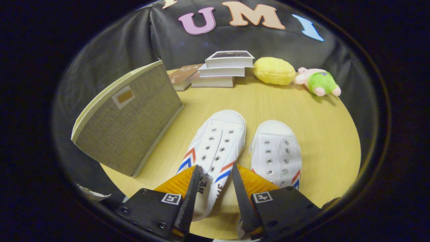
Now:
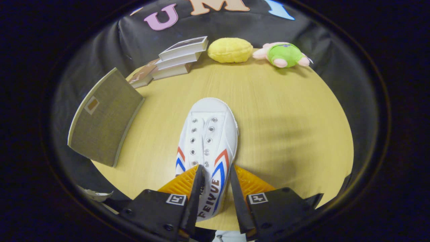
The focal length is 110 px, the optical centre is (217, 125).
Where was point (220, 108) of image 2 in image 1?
[288, 132]
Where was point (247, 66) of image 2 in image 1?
[288, 90]
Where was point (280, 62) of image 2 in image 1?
[321, 91]
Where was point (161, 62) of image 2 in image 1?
[205, 69]
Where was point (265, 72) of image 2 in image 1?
[304, 98]
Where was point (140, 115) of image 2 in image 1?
[177, 123]
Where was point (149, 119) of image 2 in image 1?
[192, 130]
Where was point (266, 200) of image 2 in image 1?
on the gripper
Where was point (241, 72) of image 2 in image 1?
[286, 96]
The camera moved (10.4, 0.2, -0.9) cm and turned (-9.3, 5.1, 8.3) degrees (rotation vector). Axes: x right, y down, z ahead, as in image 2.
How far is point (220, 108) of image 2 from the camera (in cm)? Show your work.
Match in image 1: (288, 132)
Lens distortion: too large to triangulate
Estimated depth ≈ 18.6 cm
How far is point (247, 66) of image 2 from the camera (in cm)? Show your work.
Match in image 1: (288, 90)
Lens distortion: too large to triangulate
Estimated depth ≈ 31.8 cm
